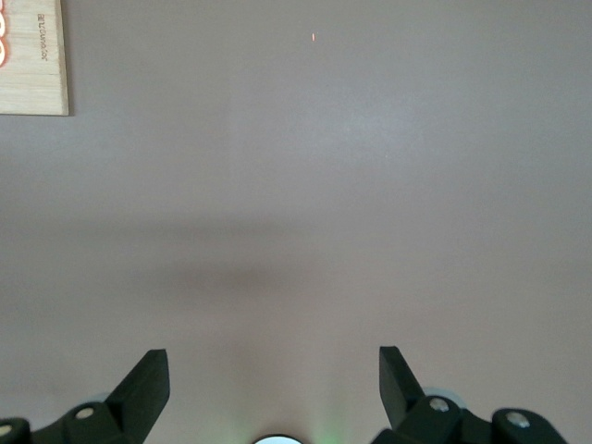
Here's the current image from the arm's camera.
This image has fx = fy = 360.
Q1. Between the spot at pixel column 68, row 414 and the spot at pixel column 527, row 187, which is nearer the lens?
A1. Looks like the spot at pixel column 68, row 414.

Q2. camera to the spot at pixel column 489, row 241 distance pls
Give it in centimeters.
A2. That's 63 centimeters.

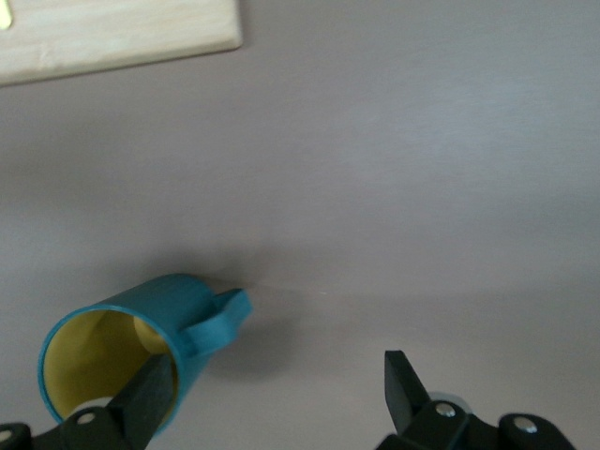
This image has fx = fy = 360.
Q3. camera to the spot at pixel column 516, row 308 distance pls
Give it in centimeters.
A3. That's 27 centimeters.

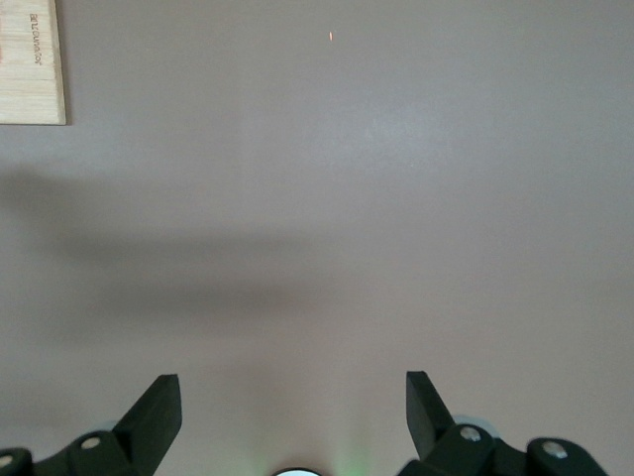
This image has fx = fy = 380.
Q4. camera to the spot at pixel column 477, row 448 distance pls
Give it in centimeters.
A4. That's 10 centimeters.

